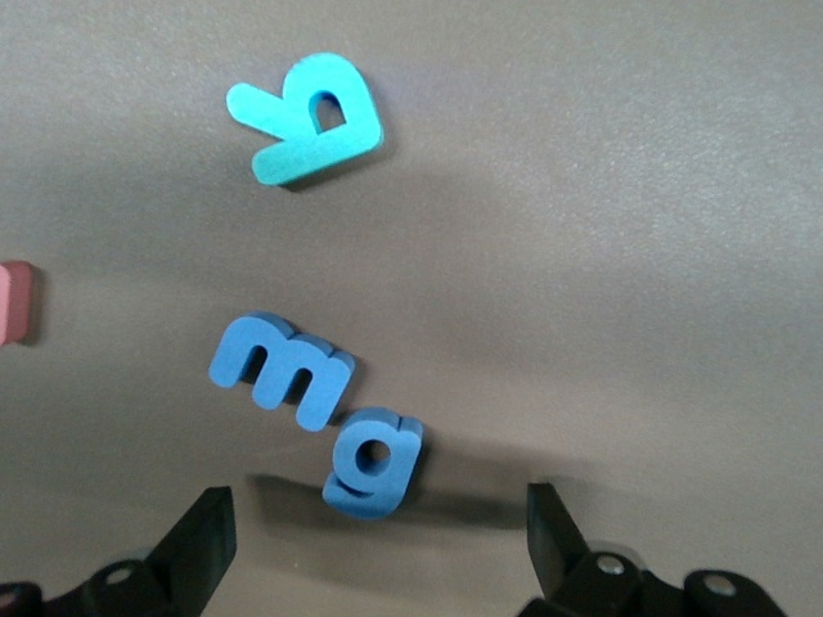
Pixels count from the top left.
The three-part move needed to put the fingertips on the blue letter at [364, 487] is 4 millimetres left, 11 millimetres up and 19 millimetres back.
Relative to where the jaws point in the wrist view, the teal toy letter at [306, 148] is 104 millimetres up.
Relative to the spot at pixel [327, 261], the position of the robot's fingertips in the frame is lower.
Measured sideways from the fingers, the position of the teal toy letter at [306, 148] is 16 millimetres left.
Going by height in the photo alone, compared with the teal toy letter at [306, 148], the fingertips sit lower.
